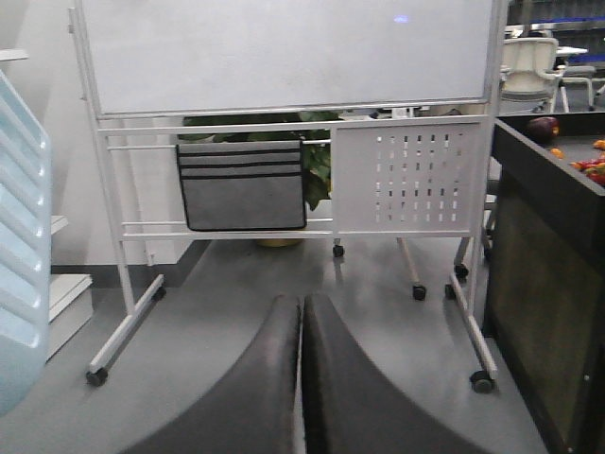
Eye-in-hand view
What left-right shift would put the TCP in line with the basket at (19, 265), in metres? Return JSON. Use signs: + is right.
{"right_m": -0.14}
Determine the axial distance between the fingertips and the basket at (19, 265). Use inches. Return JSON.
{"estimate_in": 4}
